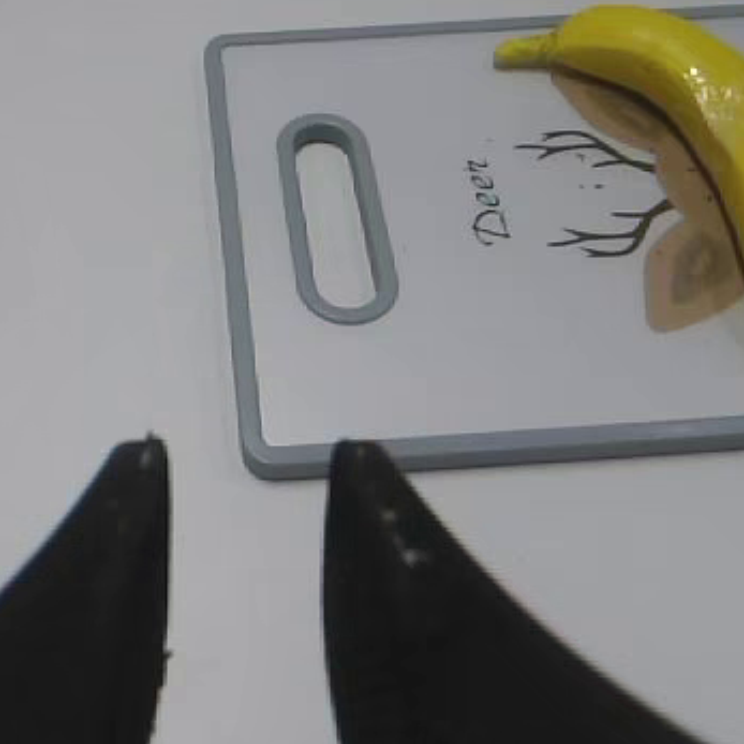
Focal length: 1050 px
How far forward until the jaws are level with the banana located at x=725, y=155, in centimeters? 31 centimeters
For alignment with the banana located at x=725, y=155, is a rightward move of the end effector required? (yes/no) Yes
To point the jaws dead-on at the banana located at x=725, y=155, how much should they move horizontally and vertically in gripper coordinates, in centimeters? Right by 20 centimeters and down by 4 centimeters
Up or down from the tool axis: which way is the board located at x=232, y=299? Down
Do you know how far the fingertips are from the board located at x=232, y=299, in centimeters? 30 centimeters
